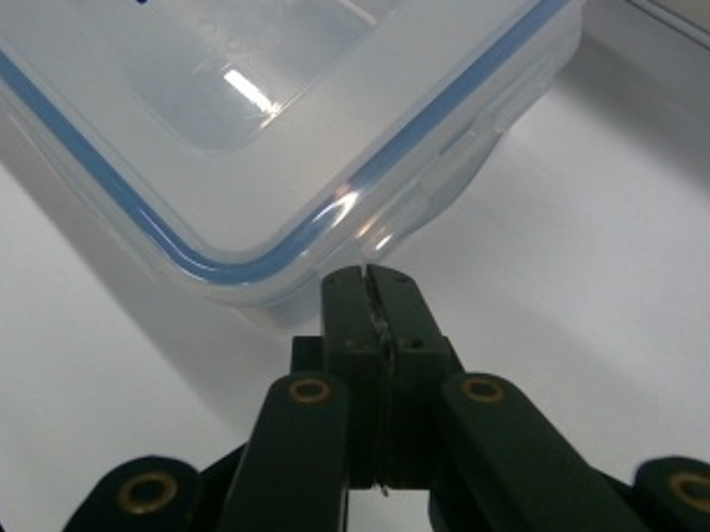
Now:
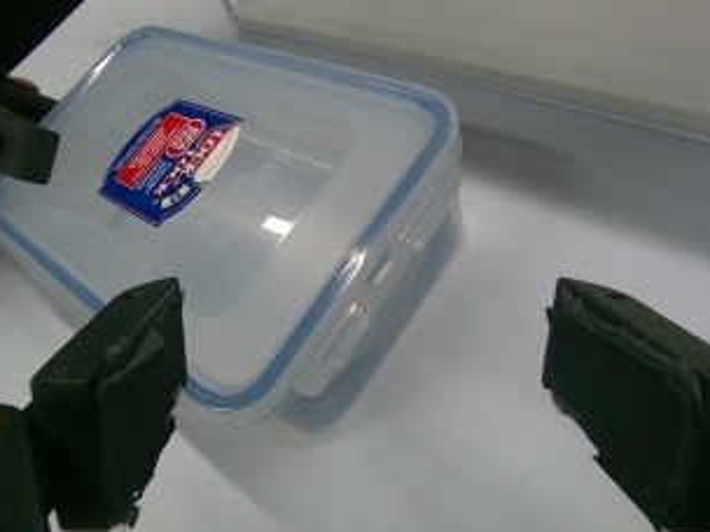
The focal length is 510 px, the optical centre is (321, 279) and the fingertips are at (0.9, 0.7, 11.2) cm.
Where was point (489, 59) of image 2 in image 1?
out of view
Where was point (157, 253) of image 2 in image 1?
[138, 41]
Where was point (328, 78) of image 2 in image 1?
out of view
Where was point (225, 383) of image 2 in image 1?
[215, 245]
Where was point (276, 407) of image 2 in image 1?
[282, 291]
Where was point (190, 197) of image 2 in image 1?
out of view
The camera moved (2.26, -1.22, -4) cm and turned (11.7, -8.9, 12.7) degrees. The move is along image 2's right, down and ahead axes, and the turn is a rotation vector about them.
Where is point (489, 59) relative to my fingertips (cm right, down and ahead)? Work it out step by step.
Same point in image 1: out of view, so can't triangulate
Depth ≈ 24.8 cm
Right of the camera = (x - centre x) * depth / focal length = (489 - 321) * 24.8 / 510 = 8.2 cm
Down from the camera = (y - centre y) * depth / focal length = (59 - 279) * 24.8 / 510 = -10.7 cm
From the fingertips = (right, down, depth) - fingertips = (8.2, -10.7, 24.8) - (0.9, 0.7, 11.2) = (7.3, -11.4, 13.6) cm
Would the fingertips close on that exact spot? no
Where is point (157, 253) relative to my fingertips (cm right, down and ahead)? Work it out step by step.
Same point in image 1: (138, 41)
Lens distortion: small
Corrected for the turn = (138, 41) rotated by (-11.7, 8.9, -12.7) degrees = (200, 197)
Shift in y = 197 - 253 = -56 px
Pixels from centre = 197 - 279 = -82 px
Depth = (focal length * move down - pixels from centre * move ahead) / shift = (510 * (-1.22) - (-82) * (-4)) / (-56) = (-622.2 - 328) / (-56) = -950.2 / (-56) = 17.0 cm
Right of the camera = (x - centre x) * depth / focal length = (157 - 321) * 17.0 / 510 = -5.5 cm
Down from the camera = (y - centre y) * depth / focal length = (253 - 279) * 17.0 / 510 = -0.9 cm
From the fingertips = (right, down, depth) - fingertips = (-5.5, -0.9, 17.0) - (0.9, 0.7, 11.2) = (-6.4, -1.6, 5.8) cm
Would the fingertips close on that exact spot? no
